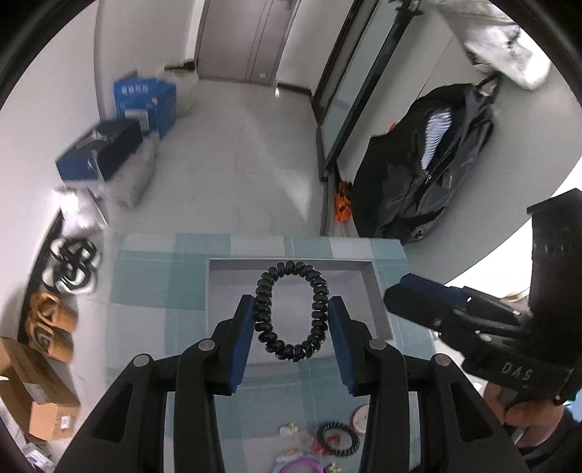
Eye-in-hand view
| extra camera distance pixel (211, 140) compared to pixel (179, 232) | 0.339 m |
| more remote of pixel (338, 120) and the open grey box at (232, 291) | pixel (338, 120) |
| est. distance the teal checked table at (145, 276) to the round white badge at (359, 418) | 0.306 m |
| the teal checked table at (145, 276) distance to camera | 0.224 m |
| nearer item, pixel (353, 340) vs the round white badge at (359, 418) | pixel (353, 340) |
